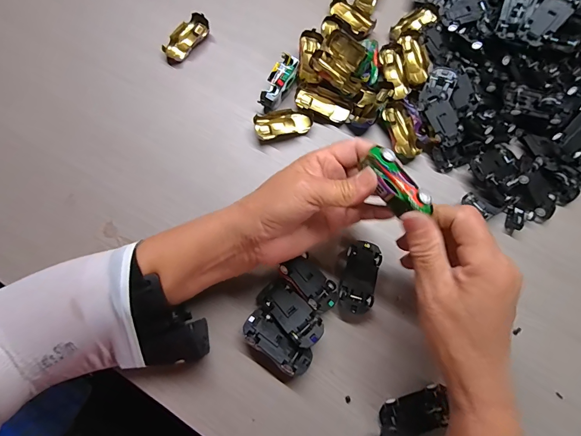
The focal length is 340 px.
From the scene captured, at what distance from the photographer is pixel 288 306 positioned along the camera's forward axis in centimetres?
31.1

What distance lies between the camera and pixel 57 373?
27.6cm

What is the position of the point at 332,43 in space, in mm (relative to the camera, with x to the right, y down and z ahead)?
(49, -205, 389)

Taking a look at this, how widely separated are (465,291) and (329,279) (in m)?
0.13

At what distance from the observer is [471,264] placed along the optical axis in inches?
8.87

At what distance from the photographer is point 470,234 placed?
23.0 centimetres

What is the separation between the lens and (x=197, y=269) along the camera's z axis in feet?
0.89

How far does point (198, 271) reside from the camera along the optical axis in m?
0.27

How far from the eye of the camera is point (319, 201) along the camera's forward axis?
0.25 m

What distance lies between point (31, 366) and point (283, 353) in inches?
7.64

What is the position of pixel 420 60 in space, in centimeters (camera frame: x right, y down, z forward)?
(15.6, -18.9, 39.8)

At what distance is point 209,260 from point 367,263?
0.15 meters

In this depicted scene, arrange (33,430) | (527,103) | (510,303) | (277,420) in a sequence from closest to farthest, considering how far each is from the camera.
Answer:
1. (510,303)
2. (277,420)
3. (527,103)
4. (33,430)

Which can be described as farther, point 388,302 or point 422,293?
point 388,302

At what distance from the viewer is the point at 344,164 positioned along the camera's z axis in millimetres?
273

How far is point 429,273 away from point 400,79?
259 millimetres

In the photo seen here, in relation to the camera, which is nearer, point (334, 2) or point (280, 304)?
point (280, 304)

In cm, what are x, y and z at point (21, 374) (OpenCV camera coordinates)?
(-20.4, 11.8, 26.1)

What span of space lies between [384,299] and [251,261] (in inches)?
5.41

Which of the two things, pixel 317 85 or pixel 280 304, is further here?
pixel 317 85

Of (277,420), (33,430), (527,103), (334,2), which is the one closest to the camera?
(277,420)

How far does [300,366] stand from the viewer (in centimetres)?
29.6

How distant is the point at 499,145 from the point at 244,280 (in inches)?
12.17
